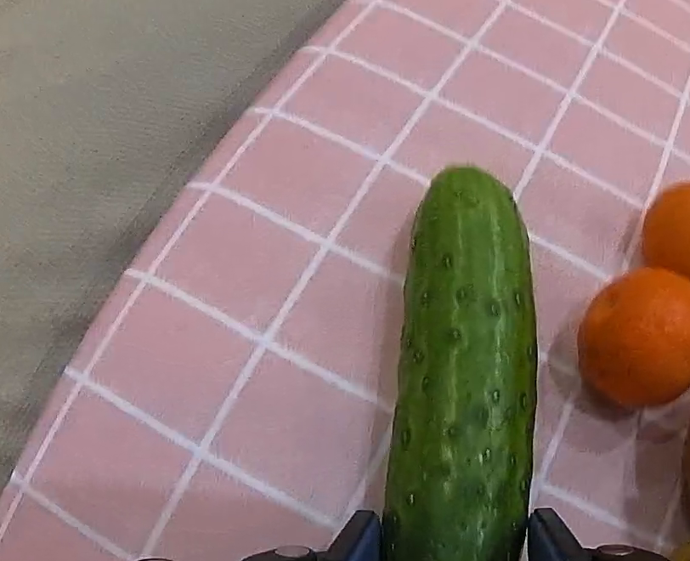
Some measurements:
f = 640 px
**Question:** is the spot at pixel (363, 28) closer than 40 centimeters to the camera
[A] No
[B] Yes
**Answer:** [B] Yes

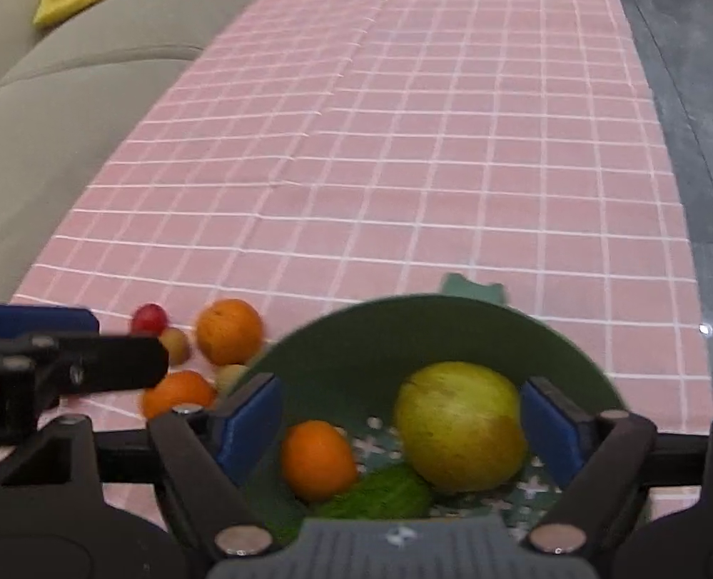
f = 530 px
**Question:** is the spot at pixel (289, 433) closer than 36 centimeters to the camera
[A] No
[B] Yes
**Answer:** [B] Yes

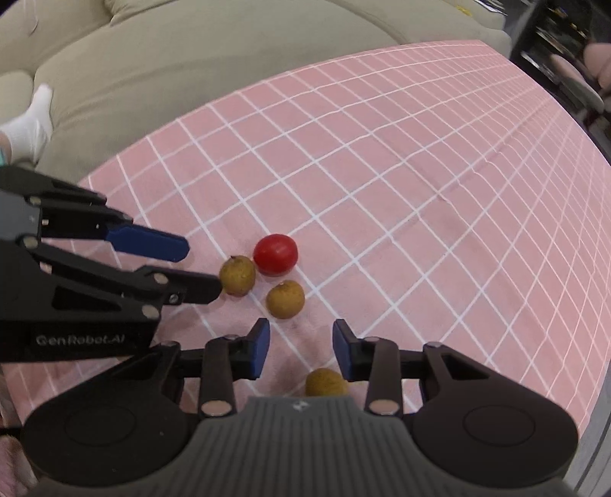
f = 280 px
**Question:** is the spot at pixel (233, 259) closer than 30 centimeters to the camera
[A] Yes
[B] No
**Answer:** [A] Yes

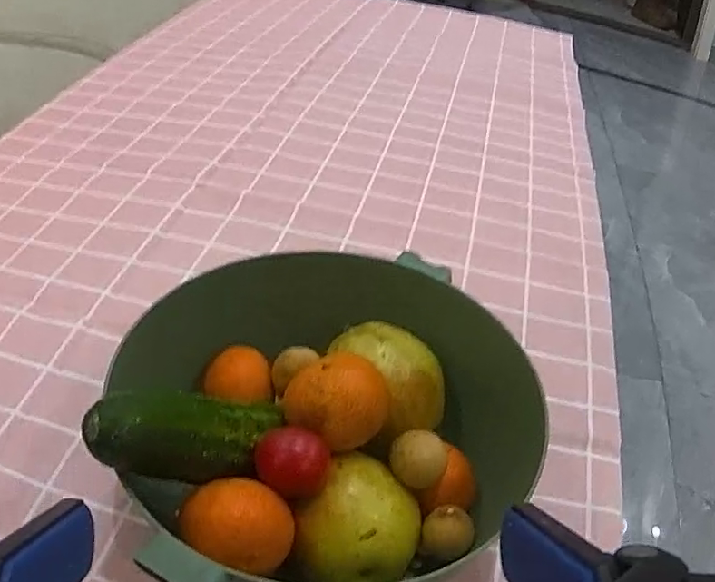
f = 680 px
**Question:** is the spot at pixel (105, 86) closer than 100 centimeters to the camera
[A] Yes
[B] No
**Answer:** [A] Yes

